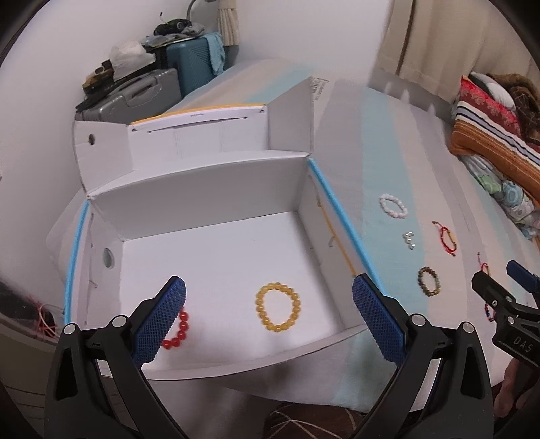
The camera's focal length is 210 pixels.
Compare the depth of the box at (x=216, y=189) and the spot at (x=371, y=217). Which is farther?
The spot at (x=371, y=217).
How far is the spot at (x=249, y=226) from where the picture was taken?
35.1cm.
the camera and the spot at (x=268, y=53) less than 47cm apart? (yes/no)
No.
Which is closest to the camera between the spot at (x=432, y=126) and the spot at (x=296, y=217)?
The spot at (x=296, y=217).
